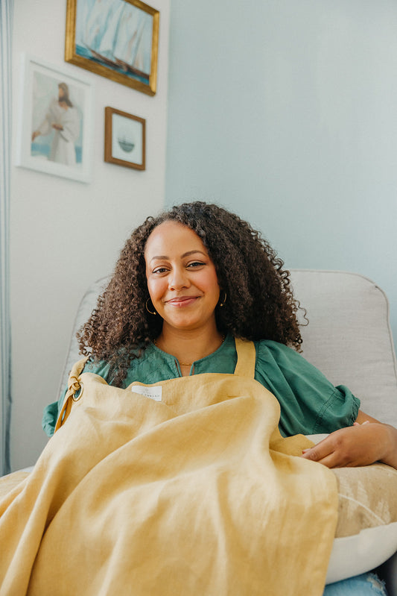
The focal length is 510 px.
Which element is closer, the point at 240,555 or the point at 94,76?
the point at 240,555

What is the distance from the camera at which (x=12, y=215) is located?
5.46 ft

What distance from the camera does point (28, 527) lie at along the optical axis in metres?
0.66

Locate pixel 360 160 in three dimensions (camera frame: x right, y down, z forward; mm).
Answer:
(499, -422, 1565)

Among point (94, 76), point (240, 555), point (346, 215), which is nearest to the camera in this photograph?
point (240, 555)

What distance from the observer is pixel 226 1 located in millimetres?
1911

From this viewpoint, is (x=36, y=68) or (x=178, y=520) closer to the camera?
(x=178, y=520)

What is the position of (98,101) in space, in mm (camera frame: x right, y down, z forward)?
(-378, -742, 1927)

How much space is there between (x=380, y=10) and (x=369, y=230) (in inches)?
25.8

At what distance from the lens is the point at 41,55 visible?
1734 mm

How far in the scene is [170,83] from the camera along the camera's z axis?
7.18 feet

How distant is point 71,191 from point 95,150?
0.67 feet

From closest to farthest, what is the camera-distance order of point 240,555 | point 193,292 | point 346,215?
point 240,555
point 193,292
point 346,215

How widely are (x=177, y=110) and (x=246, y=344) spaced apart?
4.36 ft

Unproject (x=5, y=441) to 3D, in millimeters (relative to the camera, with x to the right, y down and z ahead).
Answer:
(-618, 460, 1630)

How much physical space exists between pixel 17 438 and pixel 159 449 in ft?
3.64

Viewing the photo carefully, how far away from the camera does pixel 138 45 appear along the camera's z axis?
2039 millimetres

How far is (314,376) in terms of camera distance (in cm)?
112

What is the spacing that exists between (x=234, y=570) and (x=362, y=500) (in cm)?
21

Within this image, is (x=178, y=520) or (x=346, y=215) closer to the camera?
(x=178, y=520)

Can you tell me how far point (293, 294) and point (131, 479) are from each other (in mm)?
800

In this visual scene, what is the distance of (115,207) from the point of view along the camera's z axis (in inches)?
79.3

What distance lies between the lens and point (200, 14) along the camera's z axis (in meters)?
2.02
